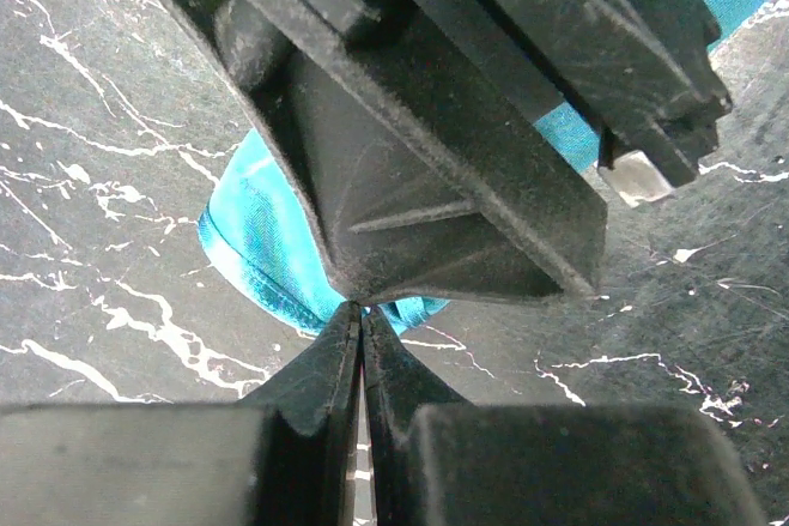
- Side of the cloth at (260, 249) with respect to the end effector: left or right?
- left
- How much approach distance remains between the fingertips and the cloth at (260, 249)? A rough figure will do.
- 2 centimeters
